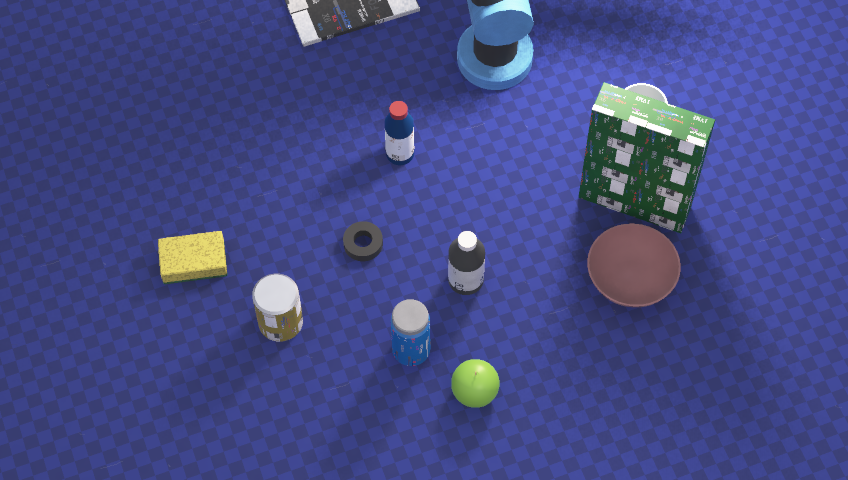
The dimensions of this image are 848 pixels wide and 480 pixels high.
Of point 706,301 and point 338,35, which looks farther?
point 338,35

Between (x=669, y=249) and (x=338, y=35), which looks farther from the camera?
(x=338, y=35)

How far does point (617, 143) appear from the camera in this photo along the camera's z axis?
267.1 centimetres

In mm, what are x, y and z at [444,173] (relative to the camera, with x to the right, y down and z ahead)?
(36, -115, 2890)

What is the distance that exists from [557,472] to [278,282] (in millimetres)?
537

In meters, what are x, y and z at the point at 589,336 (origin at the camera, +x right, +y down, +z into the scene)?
(0.272, 0.159, 2.742)

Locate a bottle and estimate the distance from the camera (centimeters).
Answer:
[399, 134], 280.9 centimeters

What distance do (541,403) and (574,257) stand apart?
27.3 cm

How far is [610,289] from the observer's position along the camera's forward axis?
2.775m

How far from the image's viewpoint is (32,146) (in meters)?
2.921

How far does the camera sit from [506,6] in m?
2.779

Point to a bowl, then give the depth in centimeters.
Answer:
(633, 265), 279.9 centimeters

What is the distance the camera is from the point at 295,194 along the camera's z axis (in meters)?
2.872

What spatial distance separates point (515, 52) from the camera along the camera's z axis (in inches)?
116.15

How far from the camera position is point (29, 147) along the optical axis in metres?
2.920

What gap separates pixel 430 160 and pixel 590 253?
34.1 centimetres

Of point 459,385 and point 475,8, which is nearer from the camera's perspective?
point 459,385

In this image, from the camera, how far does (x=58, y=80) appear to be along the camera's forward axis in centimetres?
298.5

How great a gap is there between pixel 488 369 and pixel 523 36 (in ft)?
1.951
